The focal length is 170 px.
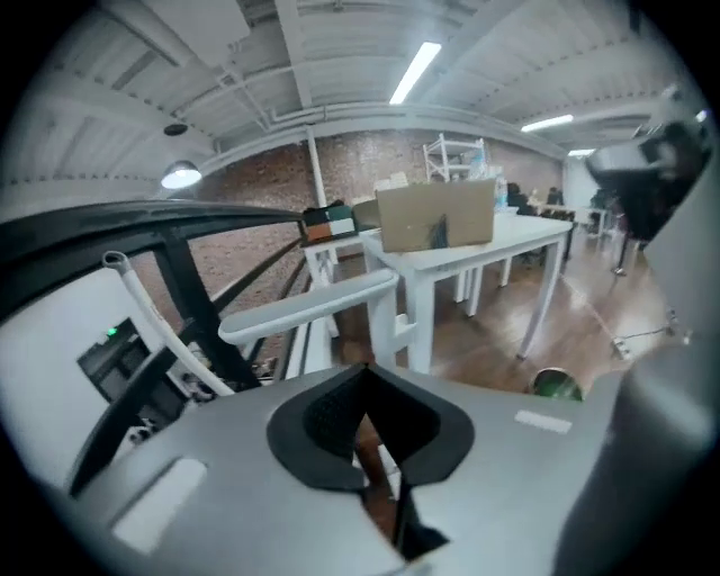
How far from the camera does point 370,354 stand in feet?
3.60

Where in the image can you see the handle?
(311, 311)

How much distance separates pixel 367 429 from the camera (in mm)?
667
